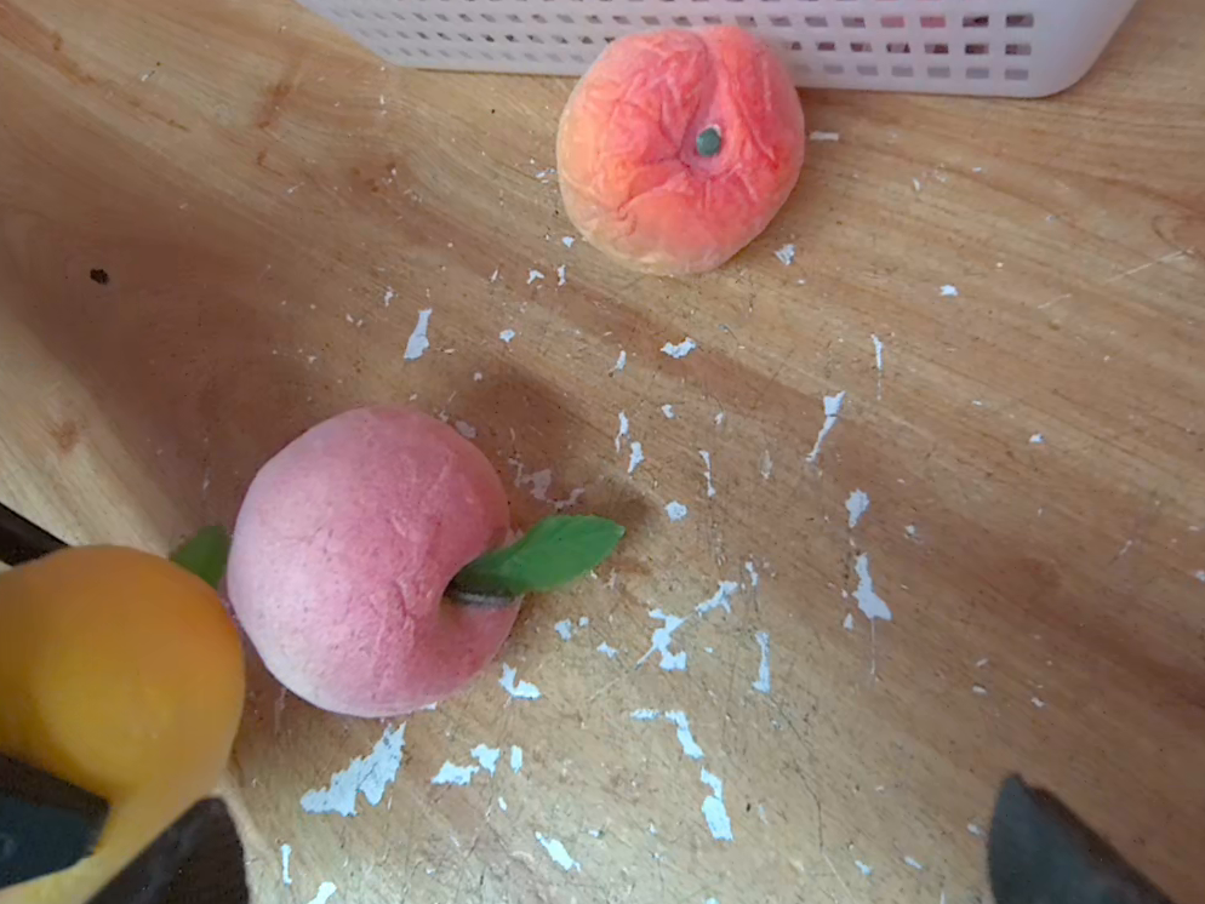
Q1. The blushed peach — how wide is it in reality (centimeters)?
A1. around 6.9 centimetres

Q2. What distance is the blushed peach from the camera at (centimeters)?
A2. around 21.9 centimetres

